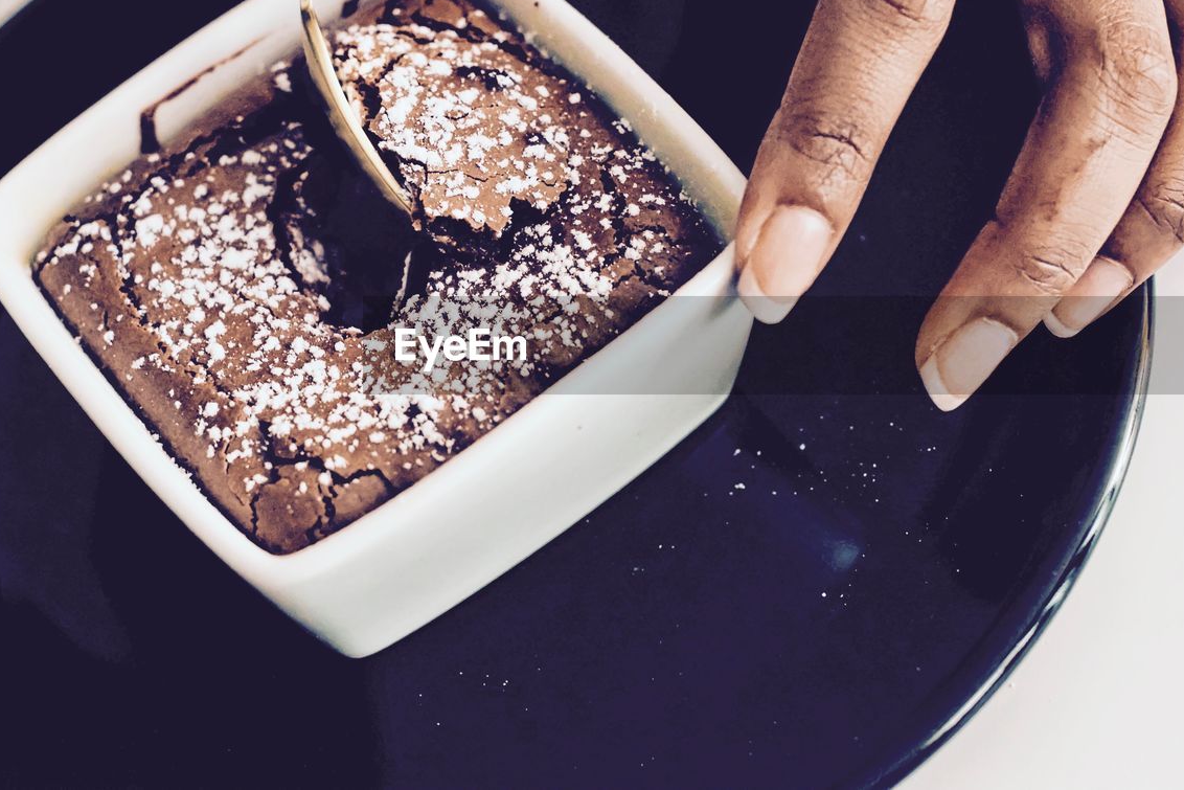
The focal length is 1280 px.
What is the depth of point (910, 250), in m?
0.204
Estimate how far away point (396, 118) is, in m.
0.181
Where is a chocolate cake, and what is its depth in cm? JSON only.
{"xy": [288, 281], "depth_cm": 17.8}
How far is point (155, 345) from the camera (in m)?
0.175
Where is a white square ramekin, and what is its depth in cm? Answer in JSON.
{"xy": [504, 460], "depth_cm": 16.3}
